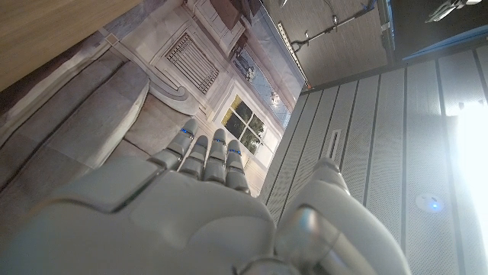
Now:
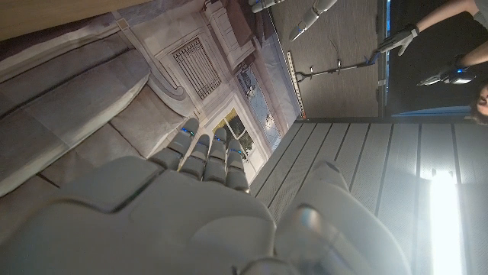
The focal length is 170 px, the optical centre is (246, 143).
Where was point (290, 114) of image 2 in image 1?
[295, 86]
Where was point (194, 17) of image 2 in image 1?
[177, 13]
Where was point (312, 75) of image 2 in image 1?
[308, 40]
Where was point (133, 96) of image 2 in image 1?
[139, 108]
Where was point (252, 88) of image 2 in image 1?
[251, 69]
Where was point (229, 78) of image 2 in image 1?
[225, 65]
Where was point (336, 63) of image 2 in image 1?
[332, 19]
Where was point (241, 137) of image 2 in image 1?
[250, 122]
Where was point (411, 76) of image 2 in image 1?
[418, 9]
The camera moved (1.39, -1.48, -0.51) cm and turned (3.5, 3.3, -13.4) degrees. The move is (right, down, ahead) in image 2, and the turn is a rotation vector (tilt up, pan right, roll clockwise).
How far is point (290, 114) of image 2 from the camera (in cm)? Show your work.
Same point in image 1: (295, 86)
Lens distortion: small
Corrected for the turn = (295, 86) rotated by (-3.5, -3.3, 13.4) degrees = (294, 109)
Disparity in y = 109 - 114 = -5 px, too small to triangulate
Depth by eye: about 102.7 cm
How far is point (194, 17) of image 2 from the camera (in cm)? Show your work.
Same point in image 1: (177, 13)
Lens distortion: small, but non-square pixels can throw off triangulation
Depth by eye: about 63.1 cm
